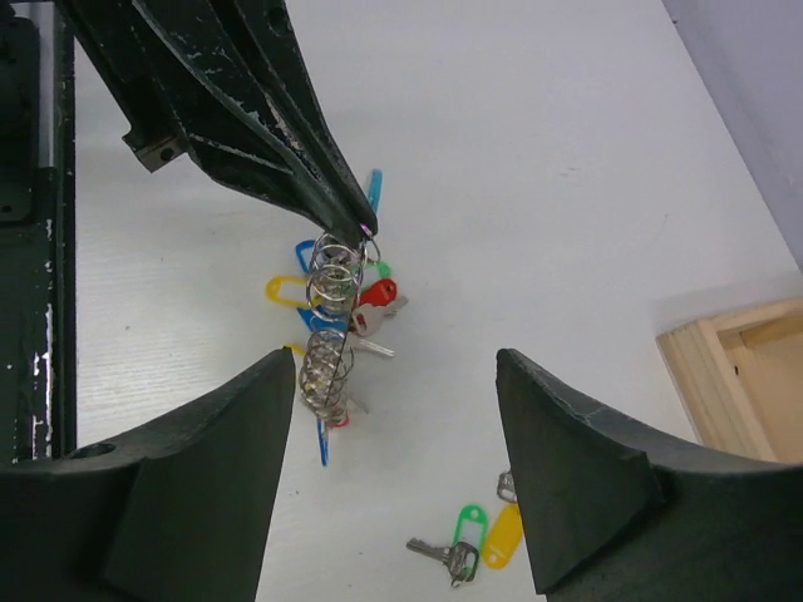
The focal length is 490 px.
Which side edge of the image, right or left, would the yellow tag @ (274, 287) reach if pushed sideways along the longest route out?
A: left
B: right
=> B
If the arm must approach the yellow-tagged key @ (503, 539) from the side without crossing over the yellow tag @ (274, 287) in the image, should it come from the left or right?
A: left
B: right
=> B
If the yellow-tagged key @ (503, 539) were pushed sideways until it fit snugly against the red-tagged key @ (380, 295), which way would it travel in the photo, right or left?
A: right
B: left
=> B
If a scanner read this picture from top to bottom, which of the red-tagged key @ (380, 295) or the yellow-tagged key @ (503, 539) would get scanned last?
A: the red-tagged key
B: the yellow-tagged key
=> B
